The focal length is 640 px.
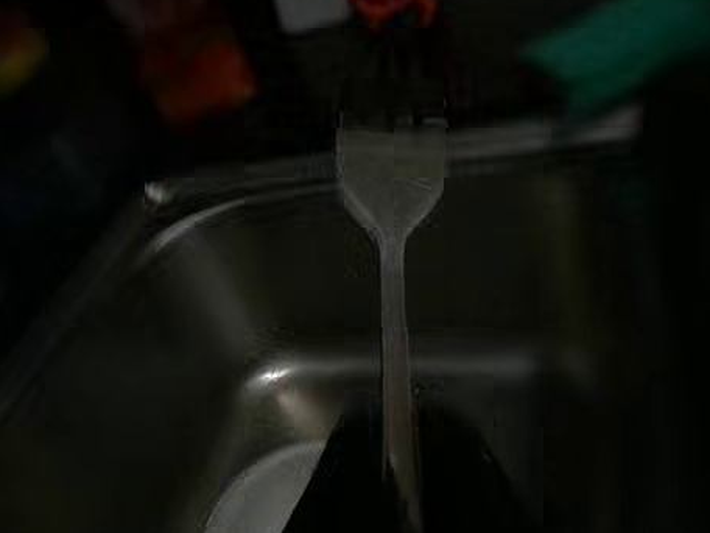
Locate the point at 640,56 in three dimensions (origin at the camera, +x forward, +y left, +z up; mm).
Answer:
(410, -181, 132)

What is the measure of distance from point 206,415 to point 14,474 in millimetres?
182

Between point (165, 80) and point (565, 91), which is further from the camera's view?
point (165, 80)

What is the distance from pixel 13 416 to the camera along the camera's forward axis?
1.221ft

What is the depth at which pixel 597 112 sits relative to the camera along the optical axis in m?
0.41

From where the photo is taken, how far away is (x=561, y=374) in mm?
493

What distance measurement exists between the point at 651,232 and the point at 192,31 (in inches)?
16.35

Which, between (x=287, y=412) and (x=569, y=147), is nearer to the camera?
(x=569, y=147)

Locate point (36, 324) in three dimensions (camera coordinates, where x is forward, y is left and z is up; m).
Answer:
(0.410, 0.208, -0.038)

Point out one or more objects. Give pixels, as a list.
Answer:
- metal fork (391, 187)

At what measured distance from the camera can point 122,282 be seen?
46.4 cm

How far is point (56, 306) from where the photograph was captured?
42.3cm

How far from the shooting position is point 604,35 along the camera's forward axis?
406 millimetres

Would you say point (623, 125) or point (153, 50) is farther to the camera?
point (153, 50)

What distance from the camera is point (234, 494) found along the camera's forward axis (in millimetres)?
449

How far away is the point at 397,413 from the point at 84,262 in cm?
40.8

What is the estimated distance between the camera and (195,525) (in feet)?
1.61

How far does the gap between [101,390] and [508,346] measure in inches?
12.58
